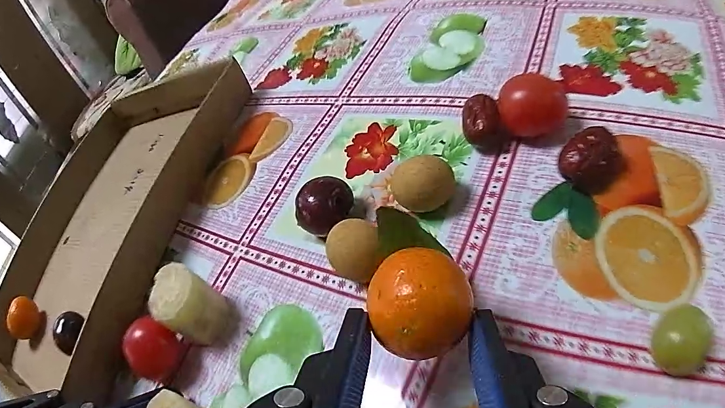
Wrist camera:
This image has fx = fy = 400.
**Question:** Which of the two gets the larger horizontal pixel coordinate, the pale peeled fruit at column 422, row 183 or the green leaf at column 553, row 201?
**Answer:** the green leaf

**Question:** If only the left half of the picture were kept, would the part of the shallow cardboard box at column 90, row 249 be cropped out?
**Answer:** no

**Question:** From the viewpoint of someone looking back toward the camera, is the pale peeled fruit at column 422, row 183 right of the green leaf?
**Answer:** yes

